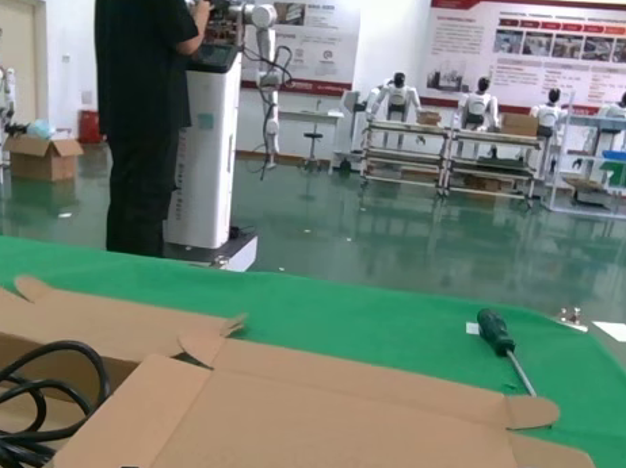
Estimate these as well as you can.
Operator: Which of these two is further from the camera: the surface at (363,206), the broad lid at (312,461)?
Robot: Probably the surface at (363,206).
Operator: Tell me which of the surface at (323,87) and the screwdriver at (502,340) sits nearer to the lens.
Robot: Pretty sure it's the screwdriver at (502,340).
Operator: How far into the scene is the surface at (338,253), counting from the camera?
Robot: Estimated at 367.1 centimeters.
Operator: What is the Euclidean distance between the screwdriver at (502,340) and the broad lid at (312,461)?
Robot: They're about 37.6 centimeters apart.
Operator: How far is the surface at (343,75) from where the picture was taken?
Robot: The camera is 653.9 centimeters from the surface at (343,75).
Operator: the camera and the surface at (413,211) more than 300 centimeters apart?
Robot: Yes
